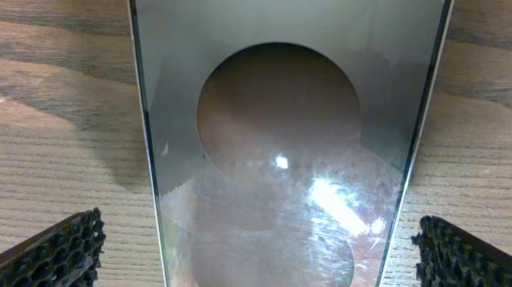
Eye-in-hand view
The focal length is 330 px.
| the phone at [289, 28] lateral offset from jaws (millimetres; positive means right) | 7 |
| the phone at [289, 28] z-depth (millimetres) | 85 |
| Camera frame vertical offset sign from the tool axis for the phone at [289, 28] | up |
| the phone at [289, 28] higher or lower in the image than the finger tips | higher |
